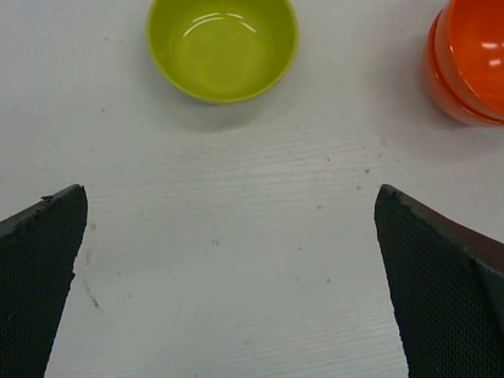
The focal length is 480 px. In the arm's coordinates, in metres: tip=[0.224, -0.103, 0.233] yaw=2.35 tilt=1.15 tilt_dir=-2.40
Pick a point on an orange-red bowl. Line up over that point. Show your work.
Orange-red bowl: pixel (503, 44)
Where the gripper would land: (213, 260)
Offset right in the image: about 0.228 m
Offset up in the image: about 0.167 m
Image right, in the arm's axes = (cos(yaw), sin(yaw)) = (cos(2.35), sin(2.35)) = (-0.703, 0.711)
Image up, in the arm's axes = (-sin(yaw), cos(yaw)) = (-0.711, -0.703)
Move = offset right * image right + offset up * image up = 0.228 * (-0.703, 0.711) + 0.167 * (-0.711, -0.703) = (-0.279, 0.045) m
New position = tip + move = (0.224, -0.103) + (-0.279, 0.045) = (-0.055, -0.058) m
Length of the move = sqrt((-0.279)^2 + 0.045^2) = 0.283 m
Lined up already (within 0.02 m)? 0.283 >= 0.02, so no
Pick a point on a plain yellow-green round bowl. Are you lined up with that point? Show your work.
Plain yellow-green round bowl: pixel (223, 23)
Where the gripper would land: (213, 260)
Offset right in the image: about 0.004 m
Offset up in the image: about 0.190 m
Image right, in the arm's axes = (cos(yaw), sin(yaw)) = (cos(2.35), sin(2.35)) = (-0.703, 0.711)
Image up, in the arm's axes = (-sin(yaw), cos(yaw)) = (-0.711, -0.703)
Move = offset right * image right + offset up * image up = 0.004 * (-0.703, 0.711) + 0.190 * (-0.711, -0.703) = (-0.138, -0.131) m
New position = tip + move = (0.224, -0.103) + (-0.138, -0.131) = (0.086, -0.234) m
Length of the move = sqrt((-0.138)^2 + (-0.131)^2) = 0.190 m
Lined up (within 0.02 m)? 0.190 >= 0.02, so no
